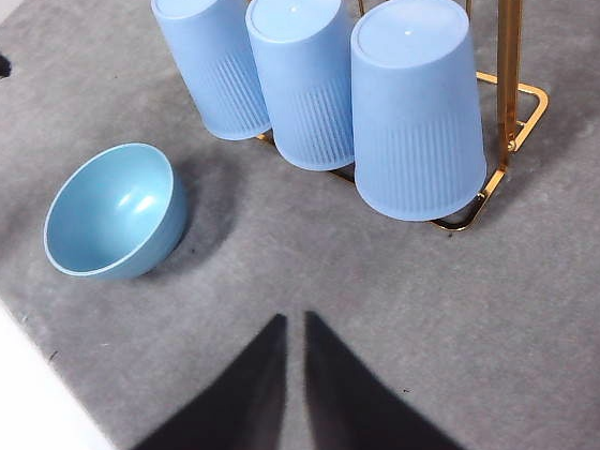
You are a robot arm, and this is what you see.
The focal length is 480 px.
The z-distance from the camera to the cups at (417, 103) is 23.4 cm.
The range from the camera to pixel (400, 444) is 7.0 cm.
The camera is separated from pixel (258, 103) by 35.4 cm.
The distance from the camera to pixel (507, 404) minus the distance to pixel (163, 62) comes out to -27.3 cm.
